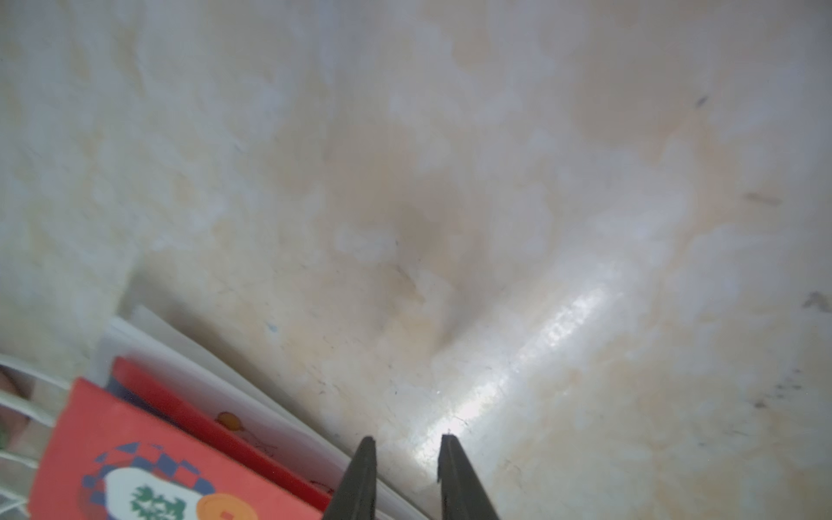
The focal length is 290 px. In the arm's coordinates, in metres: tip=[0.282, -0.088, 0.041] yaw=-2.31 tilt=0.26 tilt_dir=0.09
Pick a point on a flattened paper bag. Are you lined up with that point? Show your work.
Flattened paper bag: at (135, 427)
Going straight down, the gripper lands at: (425, 388)
Error right in the image ≈ -0.101 m
Error up in the image ≈ -0.005 m
Image right, in the arm's axes = (cos(yaw), sin(yaw)) = (cos(-2.31), sin(-2.31)) = (-0.674, -0.739)
Image up, in the arm's axes = (-sin(yaw), cos(yaw)) = (0.739, -0.674)
Move = error right · image right + error up · image up = -0.101 · (-0.674, -0.739) + (-0.005) · (0.739, -0.674) = (0.064, 0.078) m
New position = tip + move = (0.282, -0.088) + (0.064, 0.078) = (0.346, -0.010) m
Length of the move = √(0.064² + 0.078²) = 0.101 m
Lined up (within 0.02 m)? 0.101 ≥ 0.02, so no
